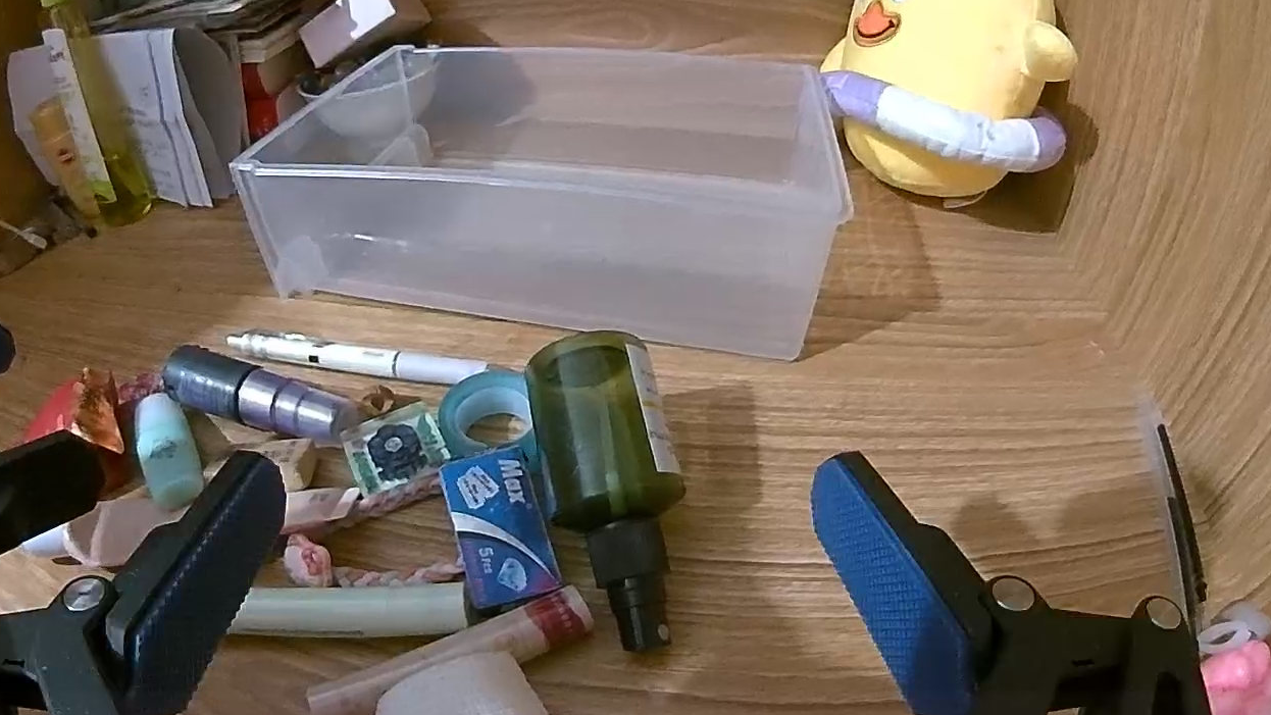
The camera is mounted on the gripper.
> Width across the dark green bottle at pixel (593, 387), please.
3.7 centimeters.
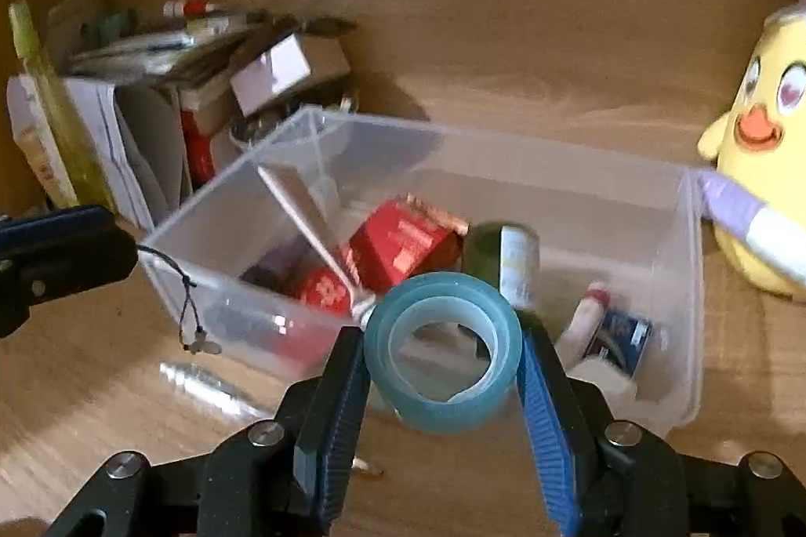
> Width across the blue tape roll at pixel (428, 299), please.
3.8 centimeters.
